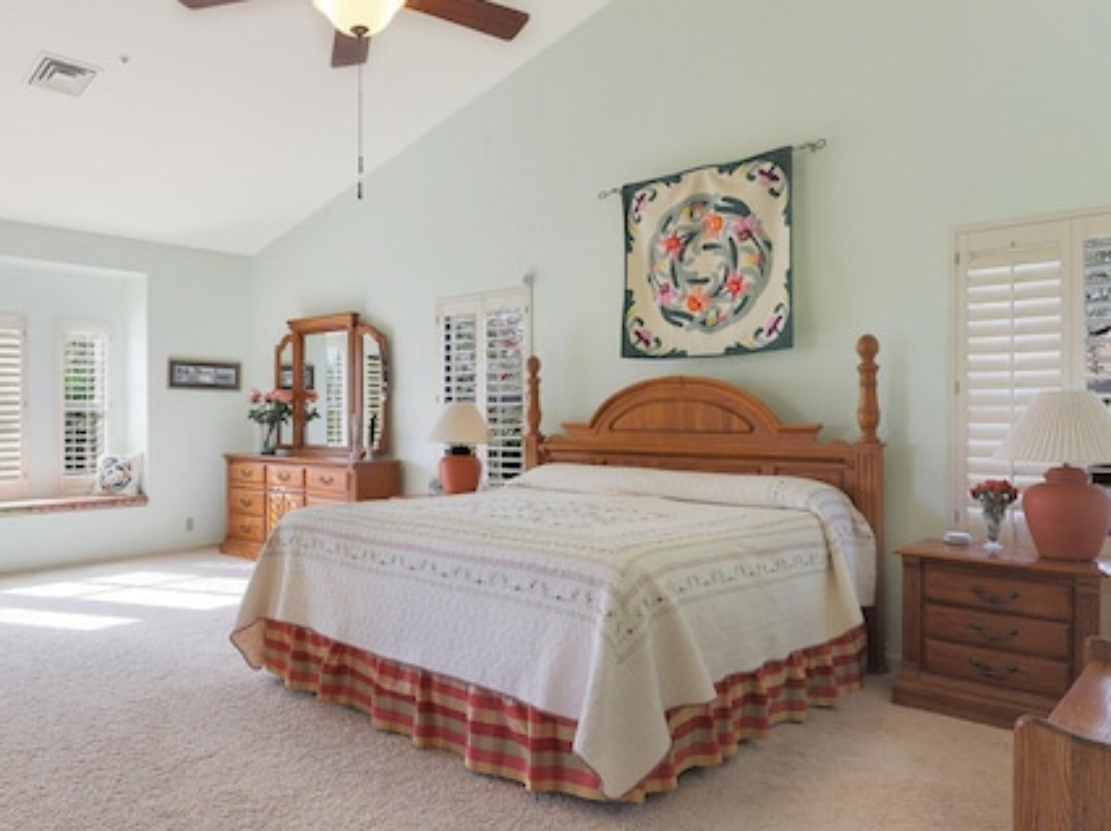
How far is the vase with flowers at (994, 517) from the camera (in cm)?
335.5
